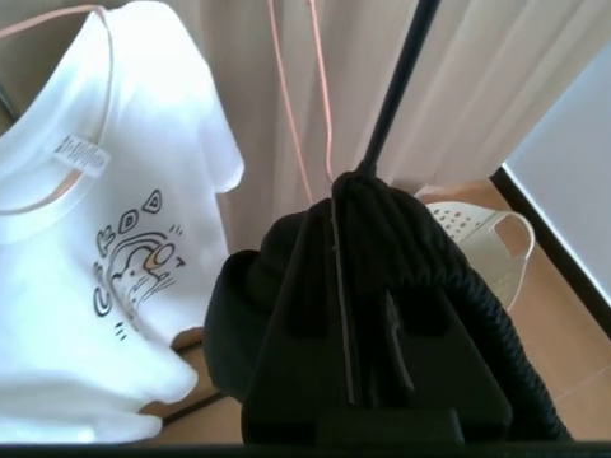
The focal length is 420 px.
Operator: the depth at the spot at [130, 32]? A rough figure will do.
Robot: About 39 cm.
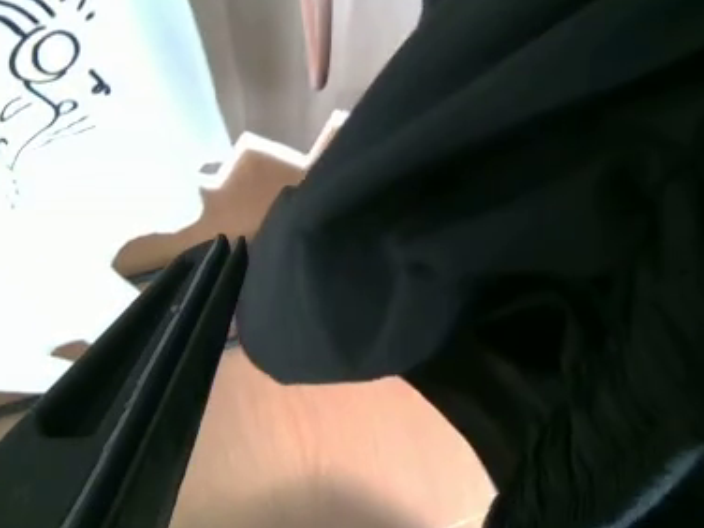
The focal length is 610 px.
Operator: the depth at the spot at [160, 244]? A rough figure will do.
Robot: About 120 cm.
